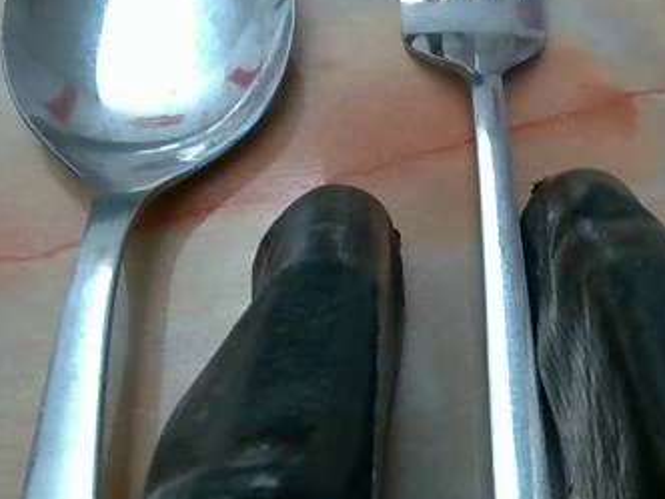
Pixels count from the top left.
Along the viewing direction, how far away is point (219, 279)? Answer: Roughly 10.3 centimeters.
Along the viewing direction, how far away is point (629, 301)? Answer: Roughly 7.7 centimeters.
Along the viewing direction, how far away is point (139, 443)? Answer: Roughly 9.0 centimeters.
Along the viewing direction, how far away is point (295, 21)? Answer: Roughly 13.3 centimeters.
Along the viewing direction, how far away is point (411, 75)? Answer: Roughly 12.5 centimeters.
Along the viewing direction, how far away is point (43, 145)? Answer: Roughly 11.3 centimeters.
